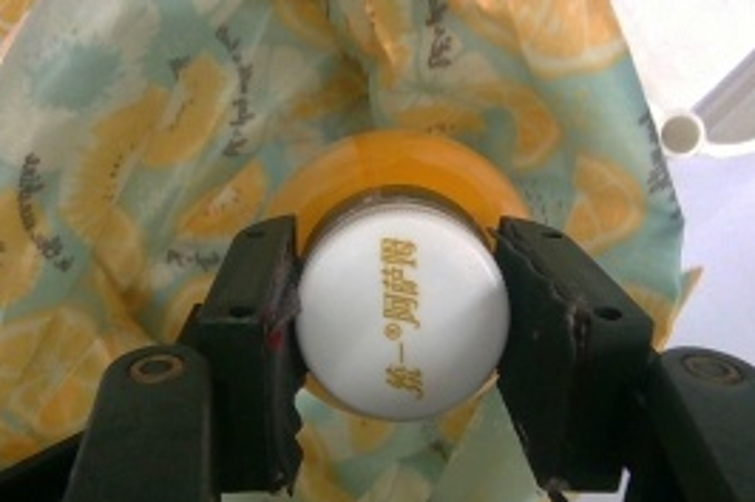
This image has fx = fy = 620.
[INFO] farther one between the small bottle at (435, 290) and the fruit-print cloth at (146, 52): The fruit-print cloth.
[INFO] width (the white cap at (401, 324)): 30 millimeters.
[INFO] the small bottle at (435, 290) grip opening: 30 millimeters.
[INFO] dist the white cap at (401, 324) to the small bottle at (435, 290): 7 millimeters.
